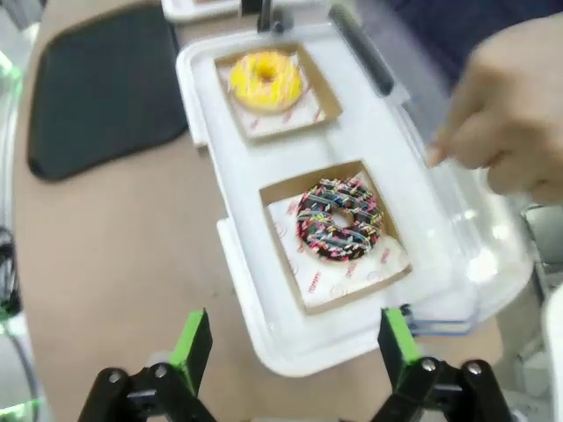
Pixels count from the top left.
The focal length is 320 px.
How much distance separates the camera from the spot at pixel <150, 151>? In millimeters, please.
Its depth is about 373 mm.
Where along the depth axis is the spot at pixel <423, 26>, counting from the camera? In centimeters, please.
Roughly 42.3 cm.
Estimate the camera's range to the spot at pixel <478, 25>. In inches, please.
It's about 13.3 in away.
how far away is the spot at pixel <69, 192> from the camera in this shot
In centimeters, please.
Approximately 34.7 cm.
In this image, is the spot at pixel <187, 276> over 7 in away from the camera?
Yes
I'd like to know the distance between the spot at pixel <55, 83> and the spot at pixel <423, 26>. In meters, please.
Looks like 0.622 m.
